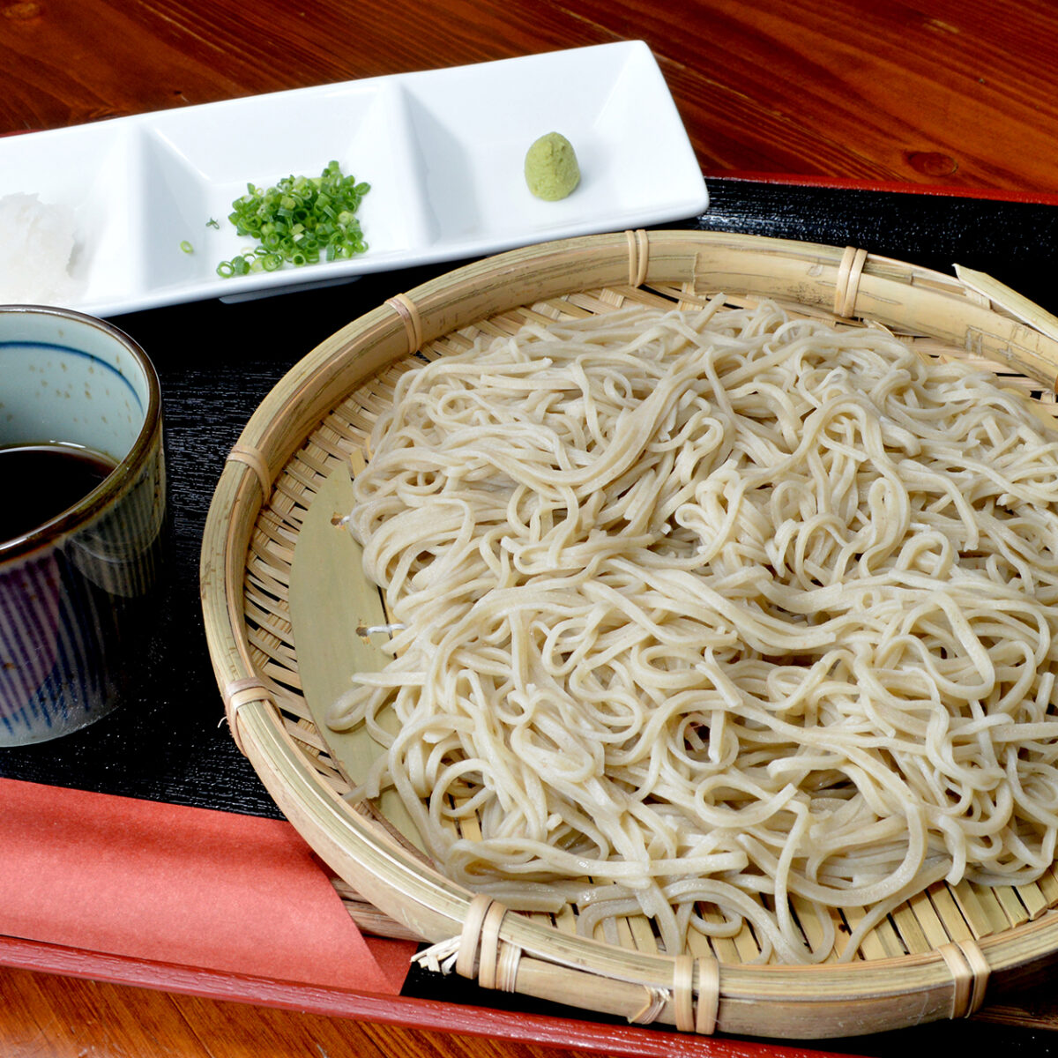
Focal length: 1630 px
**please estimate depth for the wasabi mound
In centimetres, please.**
around 47.0 centimeters

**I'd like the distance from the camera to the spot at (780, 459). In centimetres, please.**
around 37.2 centimeters

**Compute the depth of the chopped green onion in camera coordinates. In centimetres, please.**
around 45.9 centimeters

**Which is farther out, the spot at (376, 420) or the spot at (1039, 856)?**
the spot at (376, 420)

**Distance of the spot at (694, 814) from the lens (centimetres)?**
around 33.5 centimeters

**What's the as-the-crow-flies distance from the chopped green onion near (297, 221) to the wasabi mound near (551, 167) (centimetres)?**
around 7.5 centimeters

